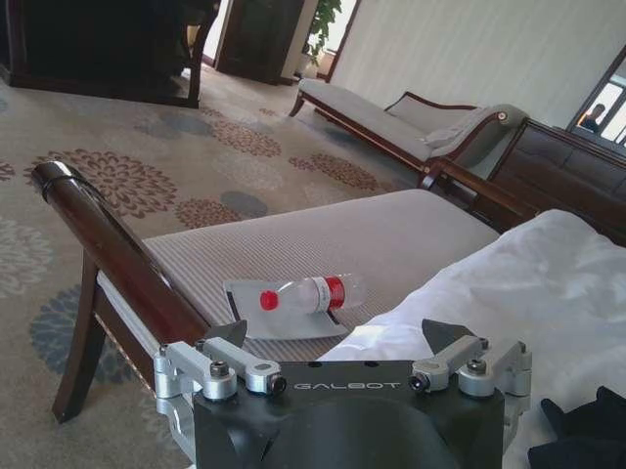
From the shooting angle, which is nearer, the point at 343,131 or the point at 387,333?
the point at 387,333

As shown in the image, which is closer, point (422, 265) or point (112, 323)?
point (112, 323)

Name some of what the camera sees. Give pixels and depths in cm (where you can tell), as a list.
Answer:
- bench cushion [323,239]: 96.7 cm
- clear plastic bottle [308,294]

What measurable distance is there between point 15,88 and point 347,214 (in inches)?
76.89

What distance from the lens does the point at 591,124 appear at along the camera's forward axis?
2864 millimetres

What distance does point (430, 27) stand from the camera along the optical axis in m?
3.454

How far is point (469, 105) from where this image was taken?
3.383m

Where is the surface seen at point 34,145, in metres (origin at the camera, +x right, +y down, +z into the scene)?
(-1.183, -0.399, 1.627)

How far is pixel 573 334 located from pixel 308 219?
637mm

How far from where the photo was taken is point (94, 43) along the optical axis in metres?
2.267

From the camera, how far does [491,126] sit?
2.728m

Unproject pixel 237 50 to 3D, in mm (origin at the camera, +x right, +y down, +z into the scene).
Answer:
(-812, -2012, 4090)

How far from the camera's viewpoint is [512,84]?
10.357ft

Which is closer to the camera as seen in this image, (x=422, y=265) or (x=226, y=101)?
(x=422, y=265)

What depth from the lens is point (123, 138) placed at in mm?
1992

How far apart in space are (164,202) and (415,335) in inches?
58.02

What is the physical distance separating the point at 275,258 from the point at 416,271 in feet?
1.343

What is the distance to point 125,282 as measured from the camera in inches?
17.13
